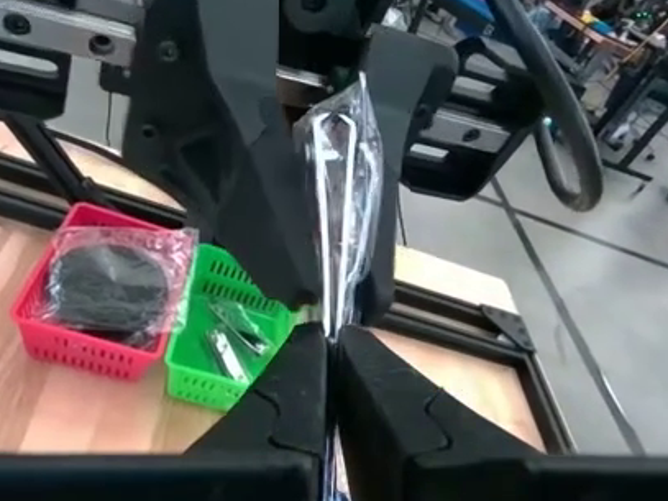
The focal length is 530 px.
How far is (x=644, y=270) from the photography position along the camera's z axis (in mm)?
3449

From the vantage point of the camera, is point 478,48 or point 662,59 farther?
point 662,59

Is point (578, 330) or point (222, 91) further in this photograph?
point (578, 330)

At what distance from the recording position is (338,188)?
121mm

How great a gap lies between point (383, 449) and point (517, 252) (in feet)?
9.900

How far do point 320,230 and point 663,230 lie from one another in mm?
4732

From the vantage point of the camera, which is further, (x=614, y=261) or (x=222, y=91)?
(x=614, y=261)

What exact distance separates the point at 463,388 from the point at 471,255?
2.177m

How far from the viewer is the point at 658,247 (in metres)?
3.858

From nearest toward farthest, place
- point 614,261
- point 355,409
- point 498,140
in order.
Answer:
1. point 355,409
2. point 498,140
3. point 614,261

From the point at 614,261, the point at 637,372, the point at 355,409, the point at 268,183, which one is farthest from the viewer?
the point at 614,261

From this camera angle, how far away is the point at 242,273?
526mm

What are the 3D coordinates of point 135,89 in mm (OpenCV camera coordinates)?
(-50, -41, 131)

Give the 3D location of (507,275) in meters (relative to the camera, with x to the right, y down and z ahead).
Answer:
(0.836, 0.120, 2.696)

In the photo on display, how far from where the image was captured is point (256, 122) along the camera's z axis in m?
0.119

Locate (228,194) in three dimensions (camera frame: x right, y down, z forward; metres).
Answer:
(-0.024, -0.013, 0.120)

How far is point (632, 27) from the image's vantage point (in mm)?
4519

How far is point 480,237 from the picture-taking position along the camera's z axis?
288.1 cm

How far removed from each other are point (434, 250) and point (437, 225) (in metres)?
0.245

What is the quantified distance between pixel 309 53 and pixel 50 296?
1.088 feet

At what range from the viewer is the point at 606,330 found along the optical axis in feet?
8.824

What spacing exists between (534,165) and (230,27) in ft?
14.162

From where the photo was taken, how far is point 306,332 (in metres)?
0.101
